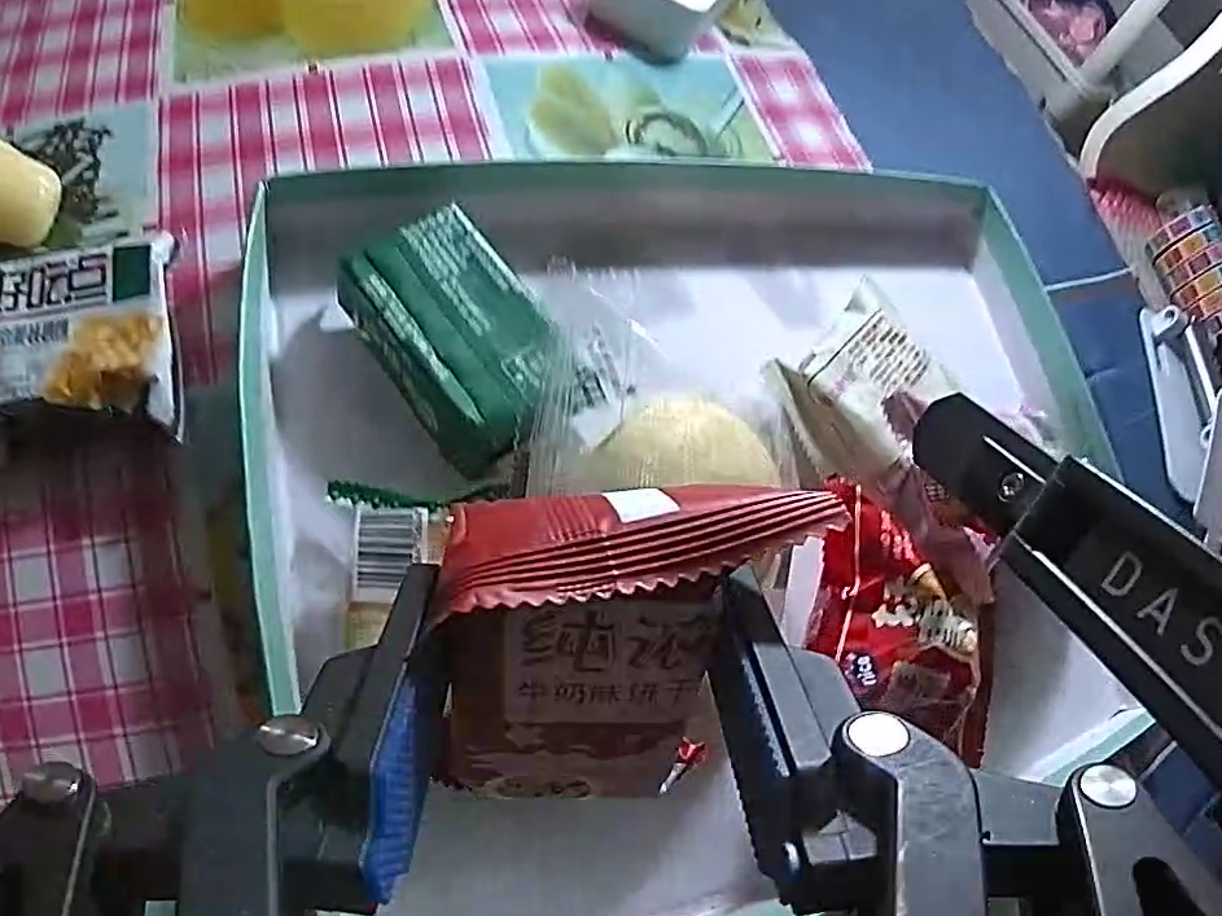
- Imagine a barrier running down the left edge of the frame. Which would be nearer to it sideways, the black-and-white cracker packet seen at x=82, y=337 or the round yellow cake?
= the black-and-white cracker packet
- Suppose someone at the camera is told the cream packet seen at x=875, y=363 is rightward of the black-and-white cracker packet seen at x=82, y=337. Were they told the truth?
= yes
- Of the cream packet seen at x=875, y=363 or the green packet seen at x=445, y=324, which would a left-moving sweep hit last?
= the green packet
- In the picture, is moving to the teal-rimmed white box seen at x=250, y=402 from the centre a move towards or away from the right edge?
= away from
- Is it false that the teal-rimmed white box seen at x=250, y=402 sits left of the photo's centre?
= no
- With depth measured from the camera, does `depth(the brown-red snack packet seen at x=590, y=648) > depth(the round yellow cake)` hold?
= no
